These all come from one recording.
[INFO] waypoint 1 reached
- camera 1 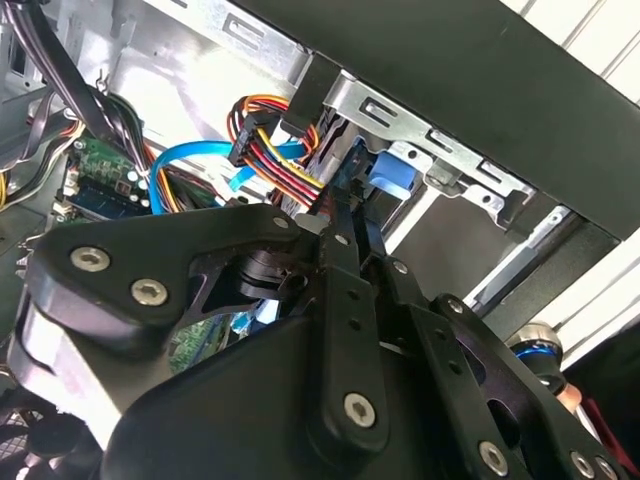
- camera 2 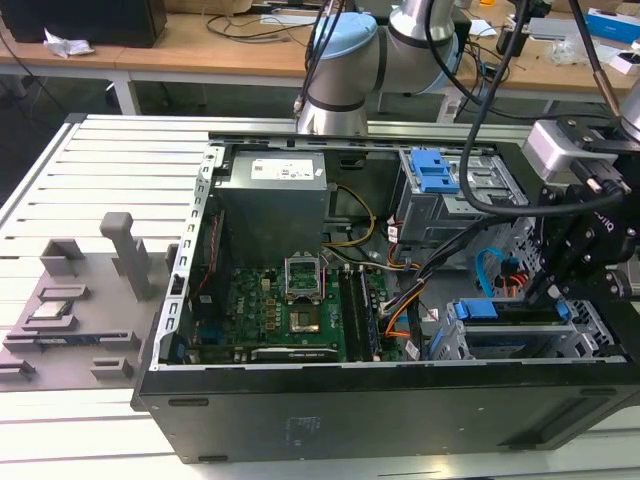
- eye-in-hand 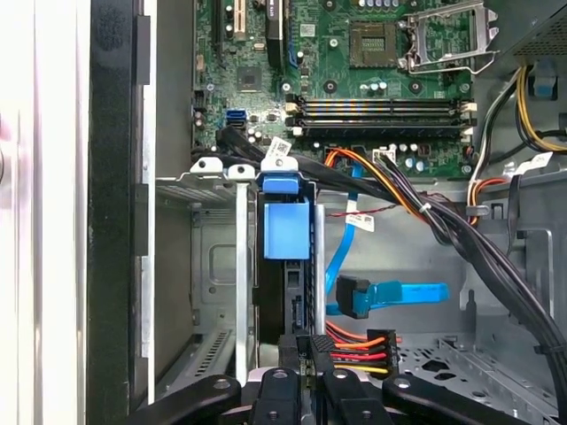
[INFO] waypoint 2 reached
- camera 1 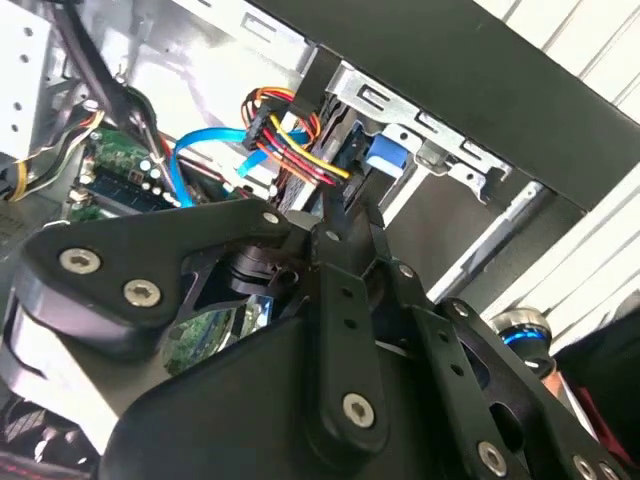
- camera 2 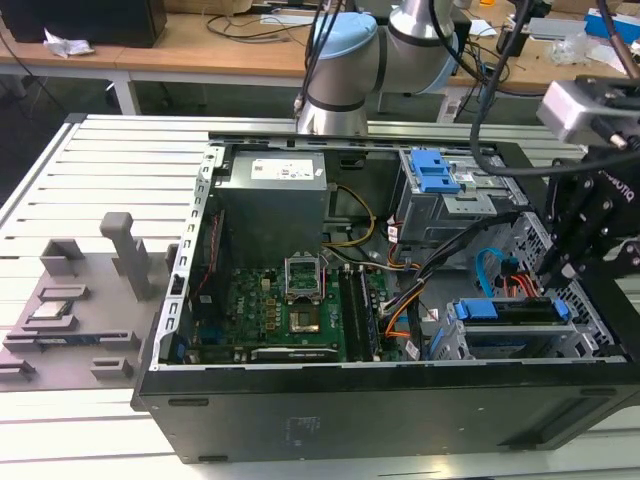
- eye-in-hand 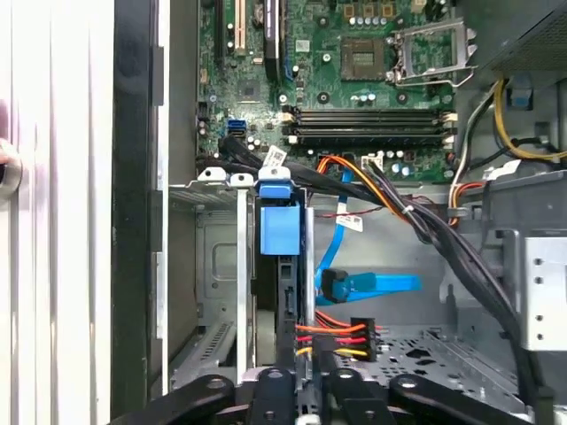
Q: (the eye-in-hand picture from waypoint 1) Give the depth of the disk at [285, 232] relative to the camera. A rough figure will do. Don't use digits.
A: one hundred sixty-three millimetres
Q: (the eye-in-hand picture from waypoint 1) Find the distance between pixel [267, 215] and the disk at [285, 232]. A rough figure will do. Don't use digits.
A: eleven millimetres
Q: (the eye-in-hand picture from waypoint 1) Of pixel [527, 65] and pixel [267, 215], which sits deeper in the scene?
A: pixel [527, 65]
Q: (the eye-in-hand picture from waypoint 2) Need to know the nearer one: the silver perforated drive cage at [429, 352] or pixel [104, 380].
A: the silver perforated drive cage at [429, 352]
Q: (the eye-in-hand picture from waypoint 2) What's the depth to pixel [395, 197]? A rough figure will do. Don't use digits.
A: two hundred seventy-five millimetres
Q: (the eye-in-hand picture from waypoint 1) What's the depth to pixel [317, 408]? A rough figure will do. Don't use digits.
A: one hundred seventeen millimetres
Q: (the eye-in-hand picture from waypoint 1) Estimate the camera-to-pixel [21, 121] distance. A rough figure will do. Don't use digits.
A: three hundred twenty-seven millimetres
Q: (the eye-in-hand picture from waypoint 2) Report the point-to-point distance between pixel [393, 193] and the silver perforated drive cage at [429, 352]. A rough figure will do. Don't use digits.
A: one hundred forty millimetres
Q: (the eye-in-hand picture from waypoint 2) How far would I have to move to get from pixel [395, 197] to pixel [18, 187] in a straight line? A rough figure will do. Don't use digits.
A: three hundred sixty-five millimetres
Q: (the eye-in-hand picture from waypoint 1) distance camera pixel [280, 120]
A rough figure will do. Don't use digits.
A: three hundred five millimetres
